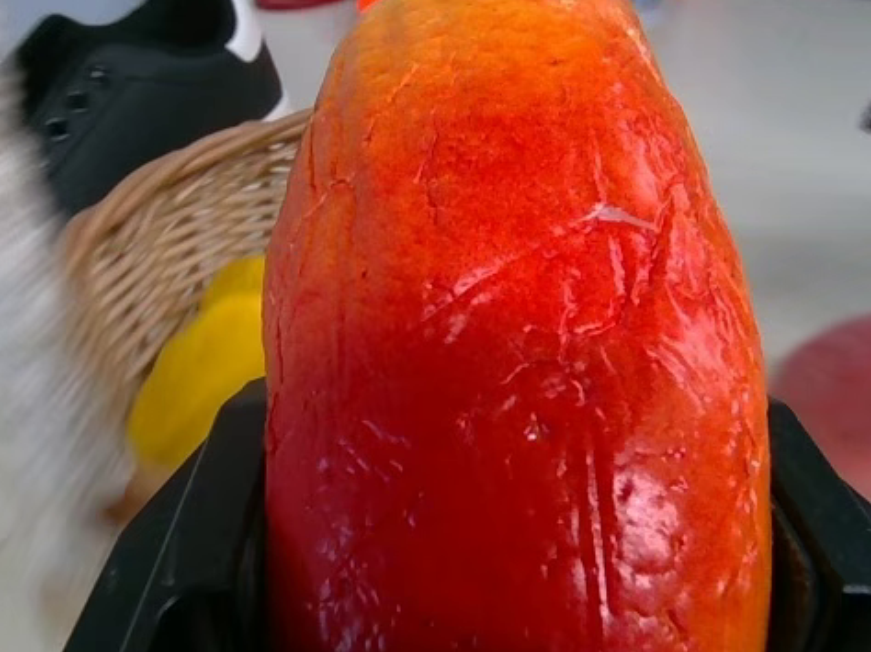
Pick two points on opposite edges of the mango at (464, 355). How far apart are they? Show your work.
Physical size ≈ 4.5 cm
Endpoints: (267, 355), (761, 355)
Size in the image = 761 − 267 = 494 px
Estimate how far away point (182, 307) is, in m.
0.28
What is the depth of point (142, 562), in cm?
6.0
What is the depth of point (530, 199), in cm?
6.0
